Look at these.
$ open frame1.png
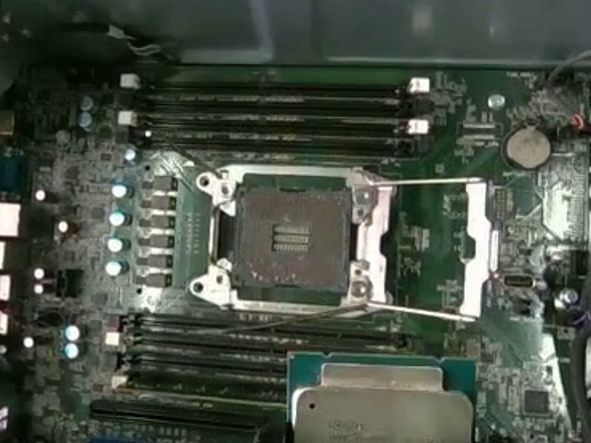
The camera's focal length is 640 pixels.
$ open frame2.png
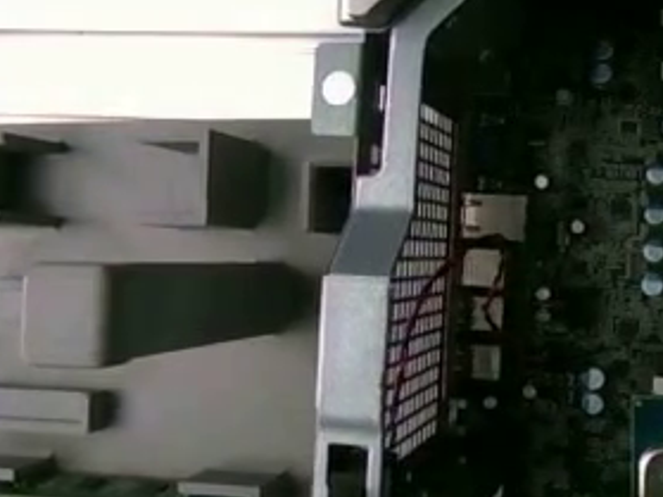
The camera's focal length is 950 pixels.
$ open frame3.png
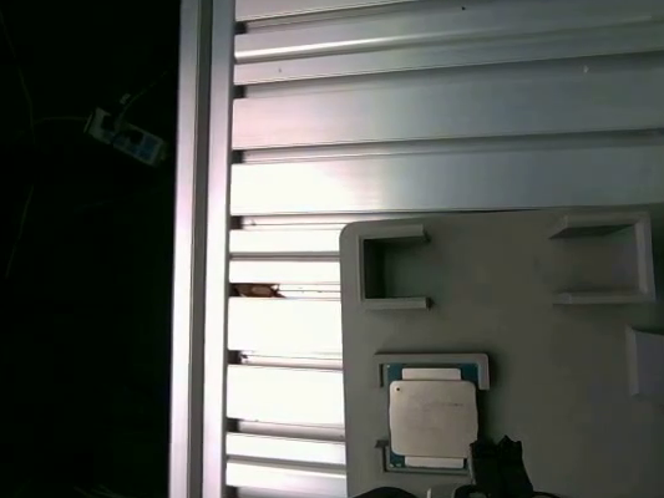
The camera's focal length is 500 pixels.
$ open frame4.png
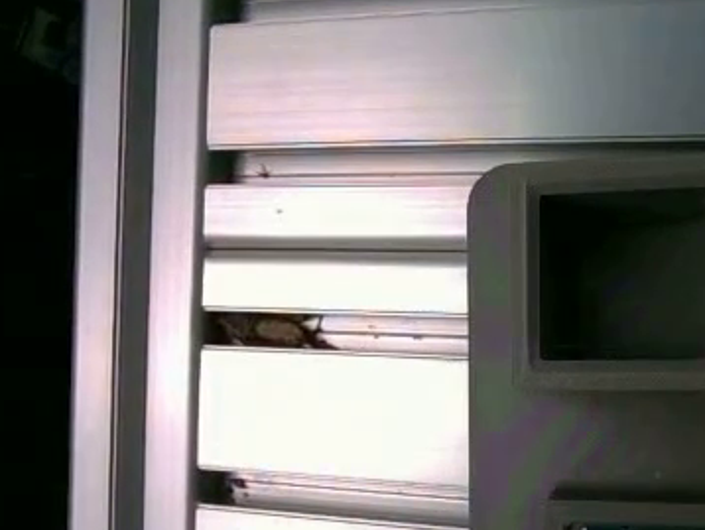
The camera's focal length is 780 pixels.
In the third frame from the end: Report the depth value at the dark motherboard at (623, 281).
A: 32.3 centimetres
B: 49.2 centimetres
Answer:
A
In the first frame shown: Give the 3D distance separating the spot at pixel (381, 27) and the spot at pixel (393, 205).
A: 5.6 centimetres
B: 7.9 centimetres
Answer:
B
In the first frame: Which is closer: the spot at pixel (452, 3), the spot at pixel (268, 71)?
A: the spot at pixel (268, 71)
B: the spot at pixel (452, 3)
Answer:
B
